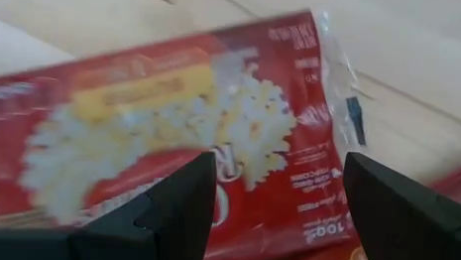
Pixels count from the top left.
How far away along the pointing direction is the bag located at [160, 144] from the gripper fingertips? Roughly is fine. About 3 cm along the axis.
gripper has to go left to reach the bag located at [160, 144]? yes
